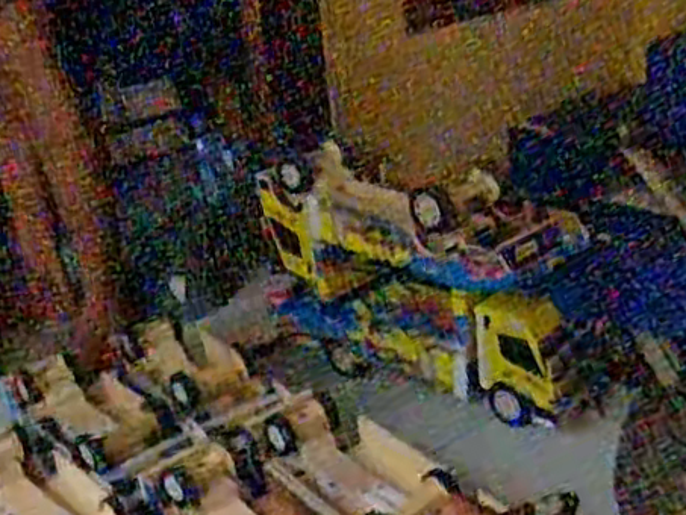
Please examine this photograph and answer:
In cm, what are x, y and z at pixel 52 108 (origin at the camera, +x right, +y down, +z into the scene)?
(-44.4, -22.8, 141.2)

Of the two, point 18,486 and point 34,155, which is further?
point 34,155

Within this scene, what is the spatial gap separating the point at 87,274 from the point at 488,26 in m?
0.704

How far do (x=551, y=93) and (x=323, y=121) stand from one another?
332 millimetres

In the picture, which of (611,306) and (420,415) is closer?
(611,306)

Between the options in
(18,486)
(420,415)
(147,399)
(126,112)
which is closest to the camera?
(18,486)

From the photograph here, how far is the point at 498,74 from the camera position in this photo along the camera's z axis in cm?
128.6

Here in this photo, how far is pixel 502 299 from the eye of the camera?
1172 millimetres

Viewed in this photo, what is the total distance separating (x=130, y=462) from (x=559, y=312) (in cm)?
54.2

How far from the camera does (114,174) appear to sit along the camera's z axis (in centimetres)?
144.2

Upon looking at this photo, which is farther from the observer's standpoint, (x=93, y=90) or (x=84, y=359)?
(x=93, y=90)

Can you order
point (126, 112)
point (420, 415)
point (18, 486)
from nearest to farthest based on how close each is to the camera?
1. point (18, 486)
2. point (420, 415)
3. point (126, 112)

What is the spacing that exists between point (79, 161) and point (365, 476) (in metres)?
0.716

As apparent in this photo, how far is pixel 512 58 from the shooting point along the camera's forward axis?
126.9cm

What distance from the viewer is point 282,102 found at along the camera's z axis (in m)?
1.371

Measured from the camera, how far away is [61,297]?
1429mm

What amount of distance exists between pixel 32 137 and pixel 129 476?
61.7cm

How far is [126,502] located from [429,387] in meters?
0.480

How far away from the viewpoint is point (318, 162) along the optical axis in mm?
1327

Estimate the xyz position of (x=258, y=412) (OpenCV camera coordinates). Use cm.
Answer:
(-9.9, 18.2, 109.1)

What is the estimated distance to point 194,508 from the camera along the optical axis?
0.966 meters

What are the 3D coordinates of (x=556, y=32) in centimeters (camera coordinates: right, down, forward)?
(27.5, -29.0, 121.4)

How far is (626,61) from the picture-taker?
3.766 feet
